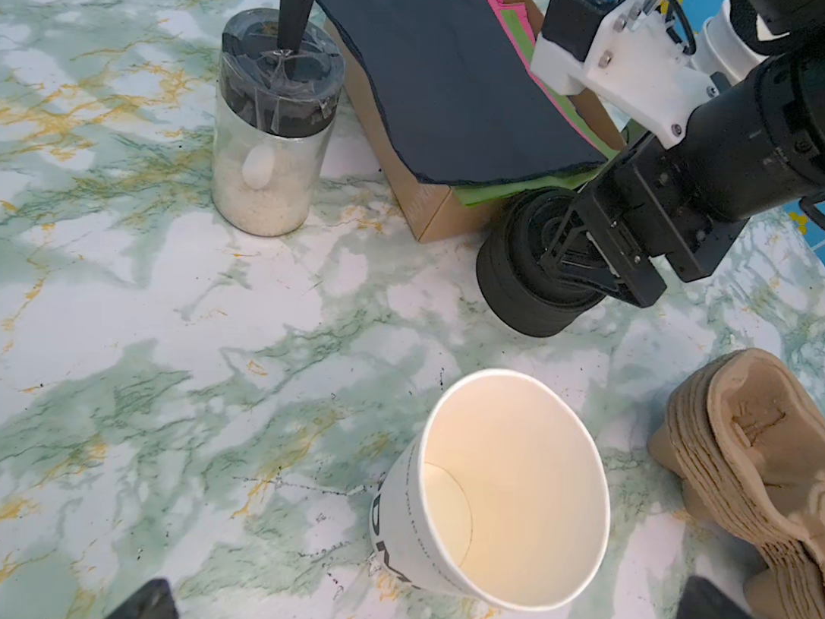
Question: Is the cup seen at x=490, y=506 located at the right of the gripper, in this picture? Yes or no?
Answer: yes

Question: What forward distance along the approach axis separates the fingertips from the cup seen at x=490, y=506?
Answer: approximately 5.8 in

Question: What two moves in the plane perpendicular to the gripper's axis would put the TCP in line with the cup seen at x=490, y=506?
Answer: 1.6 in to the right; 5.1 in down

